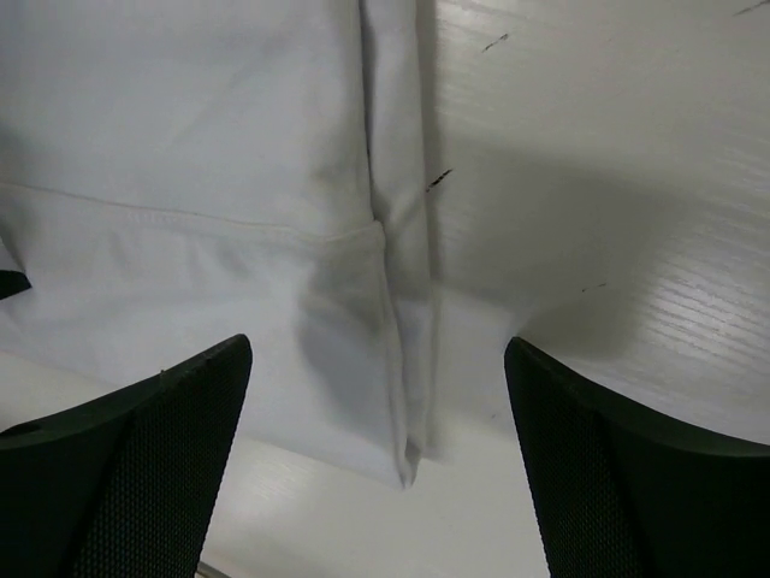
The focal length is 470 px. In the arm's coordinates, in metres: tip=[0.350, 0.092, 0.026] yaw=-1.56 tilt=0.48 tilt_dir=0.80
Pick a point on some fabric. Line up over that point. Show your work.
Fabric: at (212, 175)
Going straight down, the gripper lands at: (389, 327)
Error right in the image ≈ -0.064 m
Error up in the image ≈ 0.045 m
Image right, in the arm's axes = (cos(yaw), sin(yaw)) = (cos(-1.56), sin(-1.56)) = (0.011, -1.000)
Image up, in the arm's axes = (-sin(yaw), cos(yaw)) = (1.000, 0.011)
Move = error right · image right + error up · image up = -0.064 · (0.011, -1.000) + 0.045 · (1.000, 0.011) = (0.044, 0.064) m
Goal = tip + move = (0.350, 0.092) + (0.044, 0.064) = (0.394, 0.156) m
Length of the move = √(0.044² + 0.064²) = 0.078 m
Lined up before moving (within 0.02 m)? 0.078 ≥ 0.02, so no
